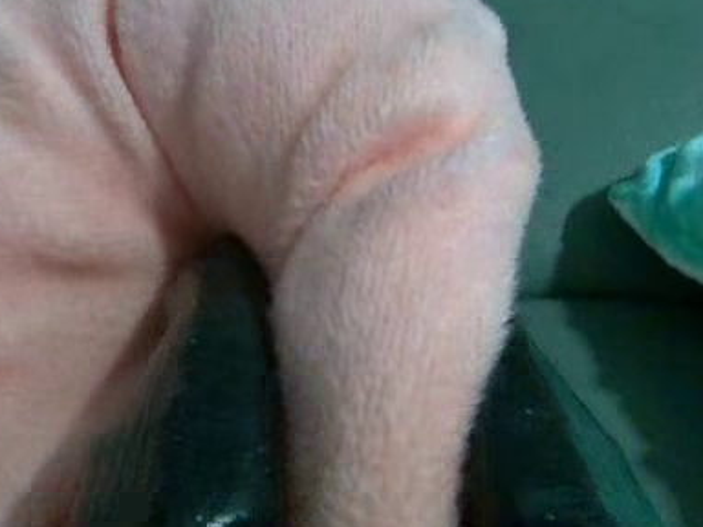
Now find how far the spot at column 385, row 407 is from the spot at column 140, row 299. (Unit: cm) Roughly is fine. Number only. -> 5
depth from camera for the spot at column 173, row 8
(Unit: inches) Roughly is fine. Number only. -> 4
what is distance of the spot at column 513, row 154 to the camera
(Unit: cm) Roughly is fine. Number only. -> 7
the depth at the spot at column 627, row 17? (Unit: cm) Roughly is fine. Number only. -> 36
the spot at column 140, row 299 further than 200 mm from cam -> no
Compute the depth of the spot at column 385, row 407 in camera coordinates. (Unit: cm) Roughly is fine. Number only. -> 6
